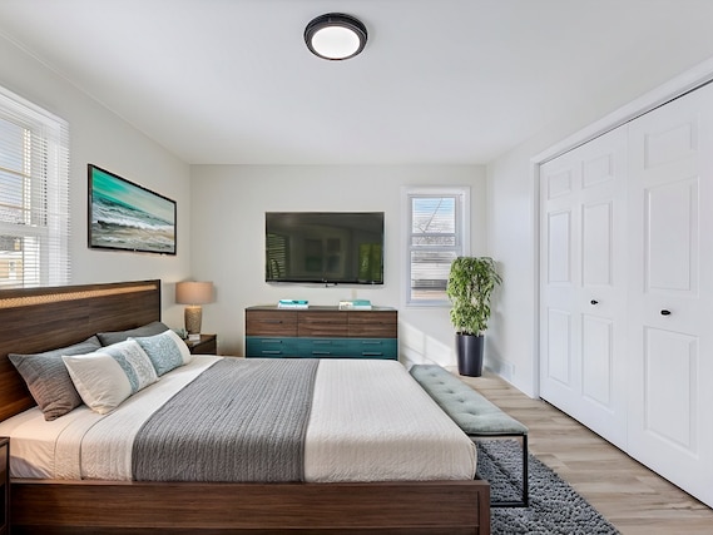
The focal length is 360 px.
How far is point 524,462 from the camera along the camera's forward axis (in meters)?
1.94

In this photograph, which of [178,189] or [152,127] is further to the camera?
[178,189]

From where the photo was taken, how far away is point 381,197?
177 inches

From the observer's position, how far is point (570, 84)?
2.54m

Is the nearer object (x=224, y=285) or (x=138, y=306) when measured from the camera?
(x=138, y=306)

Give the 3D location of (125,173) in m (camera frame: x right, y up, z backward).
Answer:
(-1.99, 0.81, -2.99)

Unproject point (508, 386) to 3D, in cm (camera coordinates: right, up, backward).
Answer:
(157, -124, -382)

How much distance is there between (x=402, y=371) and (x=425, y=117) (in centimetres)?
208

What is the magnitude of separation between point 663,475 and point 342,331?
106 inches

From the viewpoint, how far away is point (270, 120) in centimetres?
305

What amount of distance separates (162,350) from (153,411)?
827 millimetres

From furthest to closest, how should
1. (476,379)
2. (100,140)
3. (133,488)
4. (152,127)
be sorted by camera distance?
(476,379)
(152,127)
(100,140)
(133,488)

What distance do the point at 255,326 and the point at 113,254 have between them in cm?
160

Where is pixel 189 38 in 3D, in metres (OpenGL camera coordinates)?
(-0.91, 1.25, -1.92)

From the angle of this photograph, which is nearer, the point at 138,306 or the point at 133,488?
the point at 133,488

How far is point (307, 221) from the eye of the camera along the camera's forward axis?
437 centimetres

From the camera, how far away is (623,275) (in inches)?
99.9

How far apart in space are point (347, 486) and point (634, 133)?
2.74 meters

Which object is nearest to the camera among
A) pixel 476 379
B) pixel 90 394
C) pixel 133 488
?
pixel 133 488

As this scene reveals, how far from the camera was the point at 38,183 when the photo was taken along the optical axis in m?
2.11

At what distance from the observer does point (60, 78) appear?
7.39 feet

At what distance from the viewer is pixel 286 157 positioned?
4.12 m

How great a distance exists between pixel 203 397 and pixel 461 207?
12.2 ft
